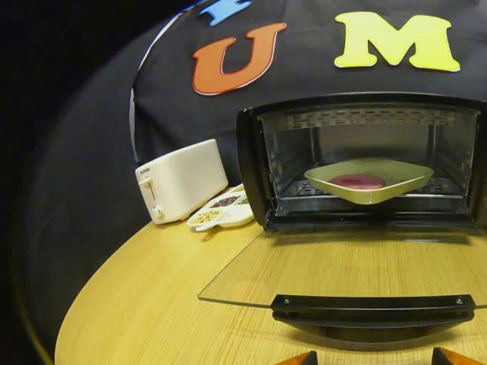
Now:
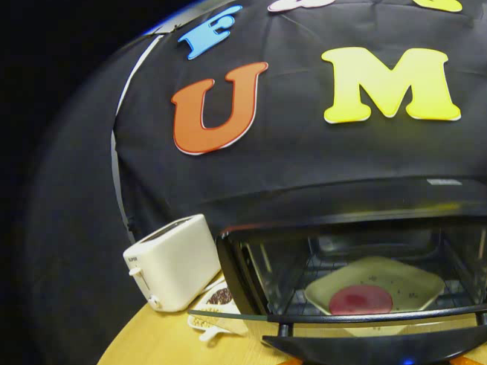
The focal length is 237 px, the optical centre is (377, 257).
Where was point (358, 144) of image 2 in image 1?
[363, 85]
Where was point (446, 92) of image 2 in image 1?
[447, 50]
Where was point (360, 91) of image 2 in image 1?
[368, 45]
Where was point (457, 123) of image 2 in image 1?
[457, 73]
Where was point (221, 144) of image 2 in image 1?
[238, 85]
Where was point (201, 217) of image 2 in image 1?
[212, 141]
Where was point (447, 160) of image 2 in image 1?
hidden
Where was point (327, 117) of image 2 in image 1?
[337, 63]
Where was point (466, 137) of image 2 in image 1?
[465, 86]
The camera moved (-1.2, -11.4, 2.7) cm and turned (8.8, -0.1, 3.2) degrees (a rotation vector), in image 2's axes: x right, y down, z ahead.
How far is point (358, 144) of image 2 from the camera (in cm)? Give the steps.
Match in image 1: (363, 85)
Lens distortion: too large to triangulate
Estimated depth: about 45.8 cm
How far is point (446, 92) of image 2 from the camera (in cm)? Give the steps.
Match in image 1: (447, 50)
Lens distortion: too large to triangulate
Estimated depth: about 41.4 cm
